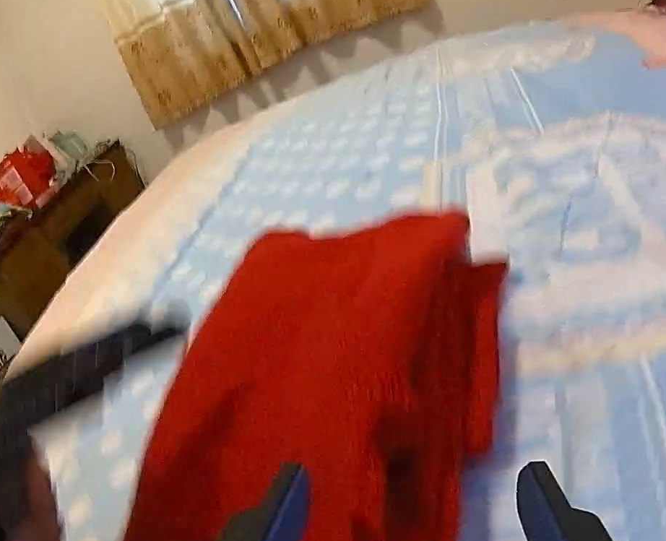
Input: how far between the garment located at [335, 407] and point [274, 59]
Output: 204.0 centimetres
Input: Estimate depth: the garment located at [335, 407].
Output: 19.0 centimetres
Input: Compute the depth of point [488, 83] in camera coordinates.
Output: 61.4 centimetres
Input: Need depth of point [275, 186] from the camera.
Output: 62.0 centimetres
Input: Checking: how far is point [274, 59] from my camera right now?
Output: 191.2 centimetres
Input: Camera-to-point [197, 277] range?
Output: 50.7 centimetres
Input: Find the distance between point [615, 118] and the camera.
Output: 37.8 centimetres
